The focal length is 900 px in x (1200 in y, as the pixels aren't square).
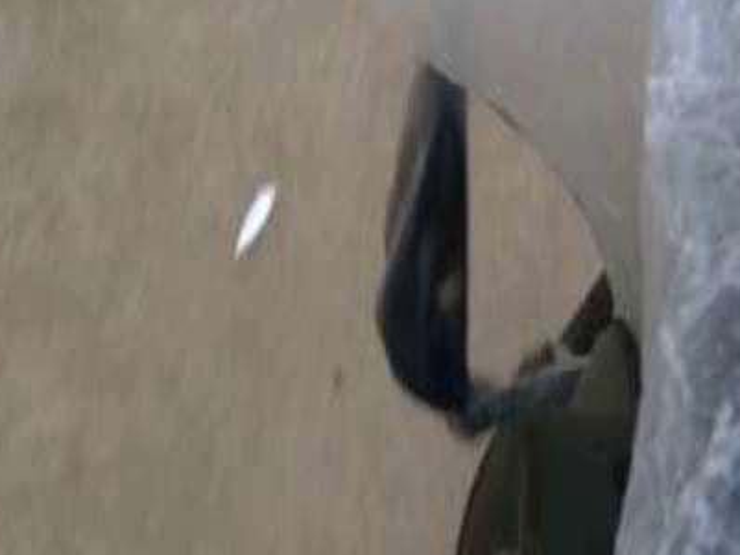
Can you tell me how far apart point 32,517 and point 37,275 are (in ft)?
0.268

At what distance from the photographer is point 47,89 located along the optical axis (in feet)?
1.527

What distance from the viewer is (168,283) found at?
0.438m

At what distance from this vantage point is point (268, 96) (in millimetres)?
466

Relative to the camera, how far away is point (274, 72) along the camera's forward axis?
46.9cm

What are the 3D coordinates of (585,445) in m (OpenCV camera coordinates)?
(0.032, 0.019, 0.130)

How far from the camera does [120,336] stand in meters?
0.430

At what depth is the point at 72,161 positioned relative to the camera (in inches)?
17.90

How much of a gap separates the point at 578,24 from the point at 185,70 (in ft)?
1.221

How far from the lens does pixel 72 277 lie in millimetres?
438

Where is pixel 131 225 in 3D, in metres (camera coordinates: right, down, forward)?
(-0.105, -0.016, 0.445)

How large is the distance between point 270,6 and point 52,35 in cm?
10.1

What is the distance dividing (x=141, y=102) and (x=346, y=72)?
9.6cm

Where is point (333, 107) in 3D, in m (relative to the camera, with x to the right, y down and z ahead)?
(-0.015, -0.062, 0.463)

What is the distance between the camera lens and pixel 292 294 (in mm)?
435

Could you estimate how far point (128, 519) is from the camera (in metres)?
0.407
